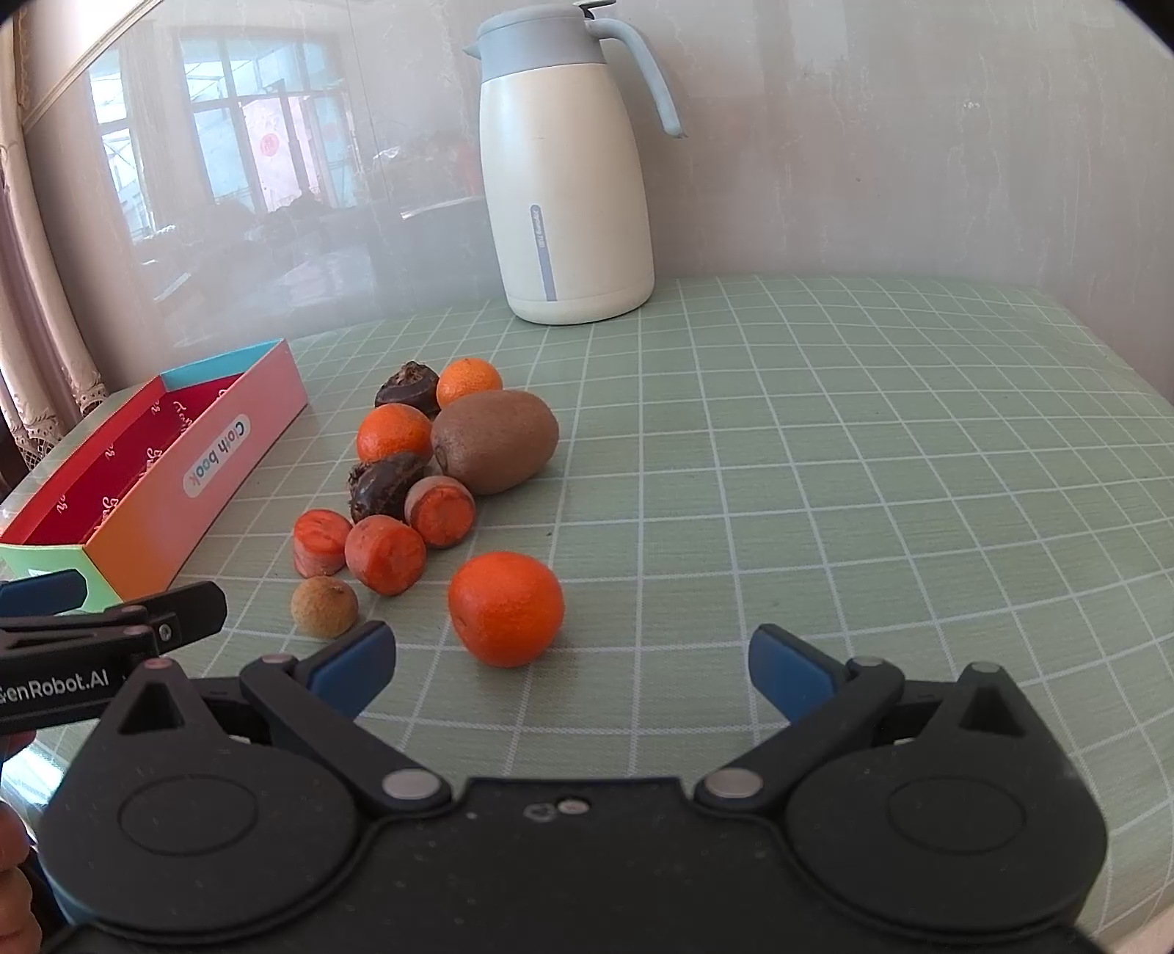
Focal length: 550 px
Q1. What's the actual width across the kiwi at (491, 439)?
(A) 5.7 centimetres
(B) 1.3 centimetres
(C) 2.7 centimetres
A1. A

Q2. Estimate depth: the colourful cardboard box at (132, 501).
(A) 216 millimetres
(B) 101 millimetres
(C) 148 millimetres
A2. A

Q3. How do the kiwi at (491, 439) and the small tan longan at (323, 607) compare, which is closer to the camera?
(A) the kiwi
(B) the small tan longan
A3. B

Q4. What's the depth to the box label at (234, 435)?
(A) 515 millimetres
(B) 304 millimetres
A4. B

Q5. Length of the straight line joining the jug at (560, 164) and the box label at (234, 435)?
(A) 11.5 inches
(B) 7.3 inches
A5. A

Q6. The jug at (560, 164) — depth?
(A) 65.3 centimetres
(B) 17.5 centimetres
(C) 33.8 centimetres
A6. C

